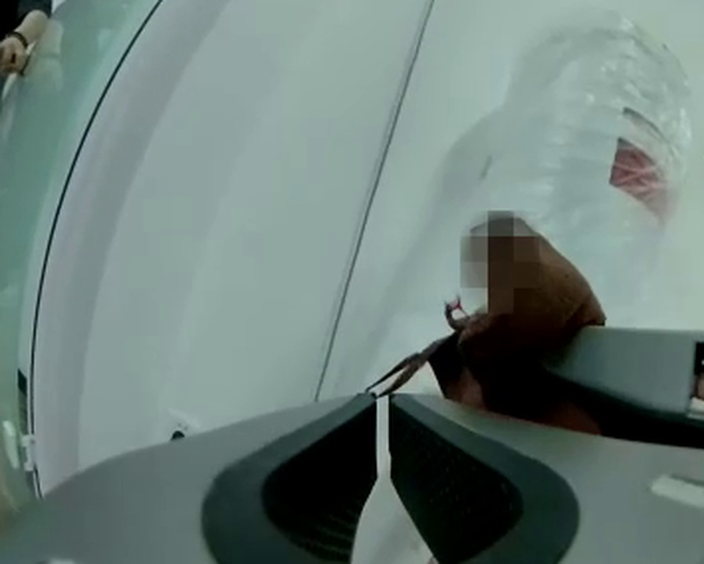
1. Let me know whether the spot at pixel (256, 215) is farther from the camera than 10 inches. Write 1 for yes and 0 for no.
1
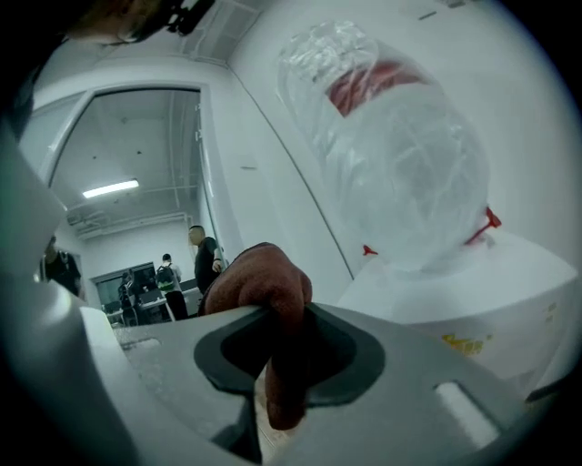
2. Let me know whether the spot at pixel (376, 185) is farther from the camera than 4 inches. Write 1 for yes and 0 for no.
1
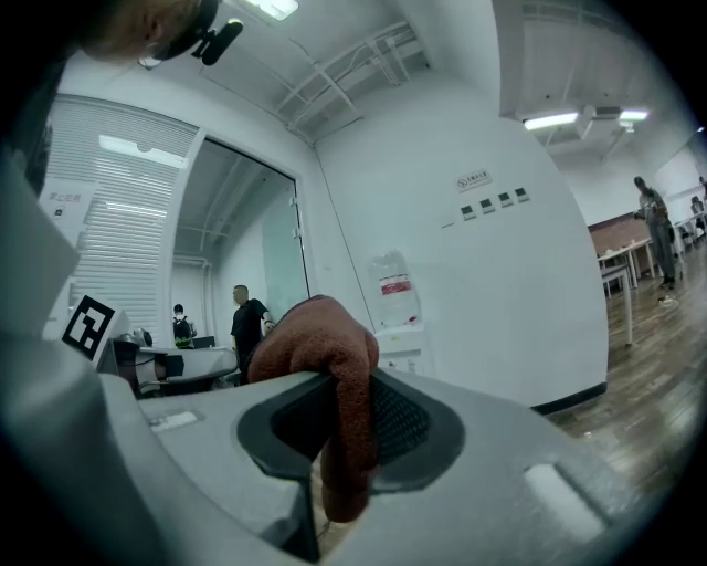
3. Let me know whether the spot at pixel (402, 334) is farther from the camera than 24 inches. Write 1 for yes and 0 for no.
1
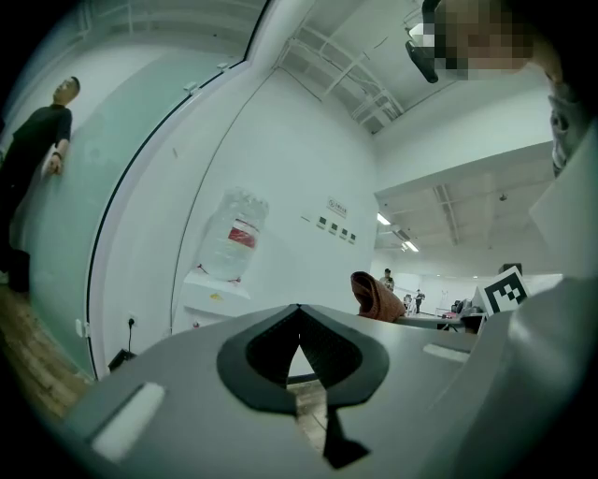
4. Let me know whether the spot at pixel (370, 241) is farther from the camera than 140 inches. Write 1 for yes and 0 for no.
0
